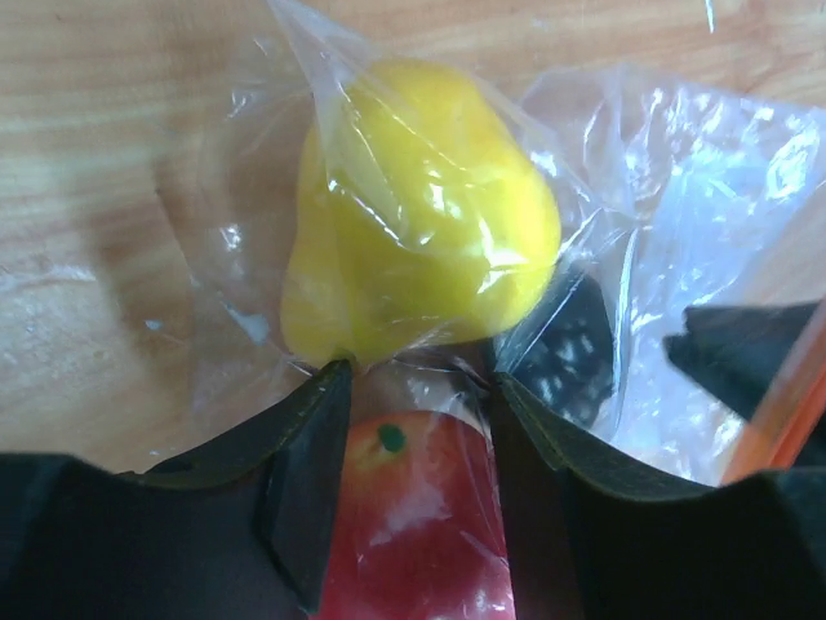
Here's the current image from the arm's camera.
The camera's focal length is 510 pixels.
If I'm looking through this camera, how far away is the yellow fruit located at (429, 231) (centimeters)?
about 11.2 cm
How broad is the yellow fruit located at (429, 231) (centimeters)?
about 6.6 cm
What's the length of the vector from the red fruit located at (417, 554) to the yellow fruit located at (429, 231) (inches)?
about 2.9 in
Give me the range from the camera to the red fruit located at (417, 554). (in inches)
about 4.5 in
